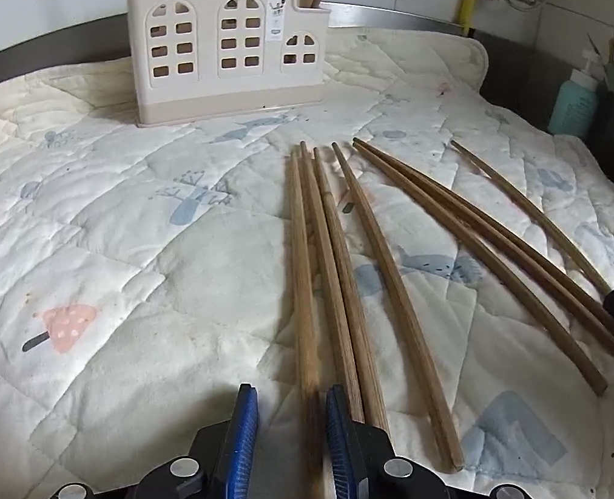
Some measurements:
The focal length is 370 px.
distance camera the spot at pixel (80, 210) It's roughly 20.4 centimetres from the lens.
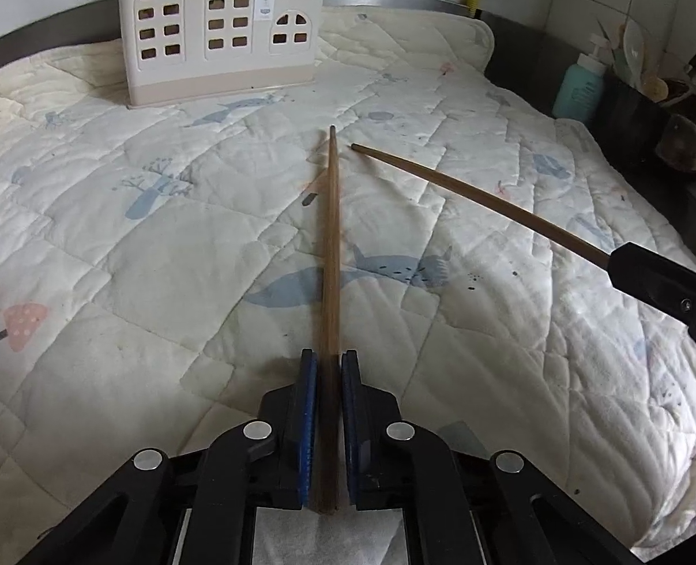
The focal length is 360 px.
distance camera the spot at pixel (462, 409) It's roughly 12.2 centimetres from the lens.
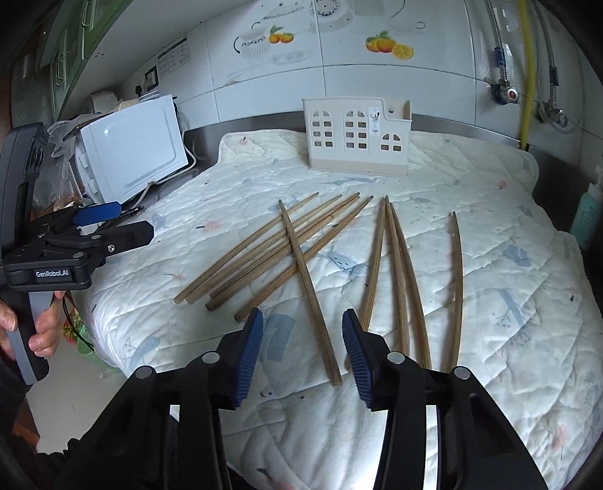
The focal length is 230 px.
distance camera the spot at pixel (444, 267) It's roughly 18.8 centimetres from the lens.
